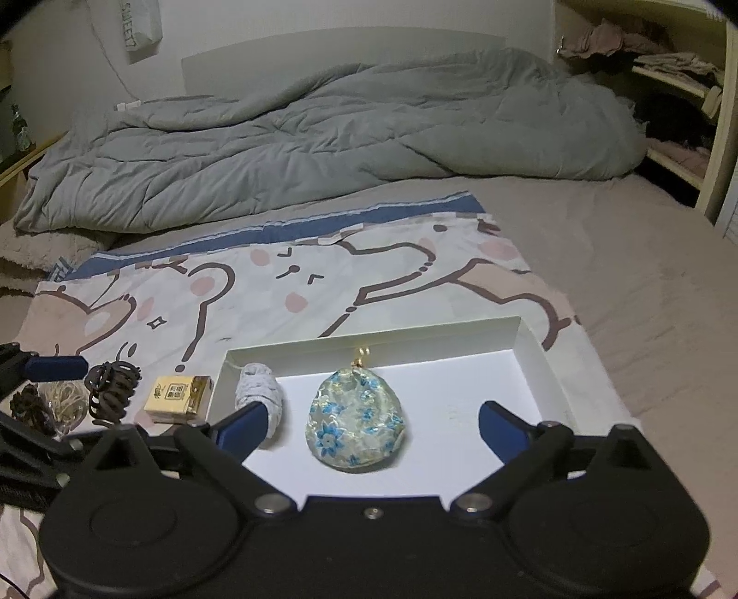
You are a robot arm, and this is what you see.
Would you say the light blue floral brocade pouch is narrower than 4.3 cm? No
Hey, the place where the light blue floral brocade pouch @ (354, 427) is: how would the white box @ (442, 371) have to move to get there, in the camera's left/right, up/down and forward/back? Left: 8.7 cm, down: 3.8 cm, back: 7.2 cm
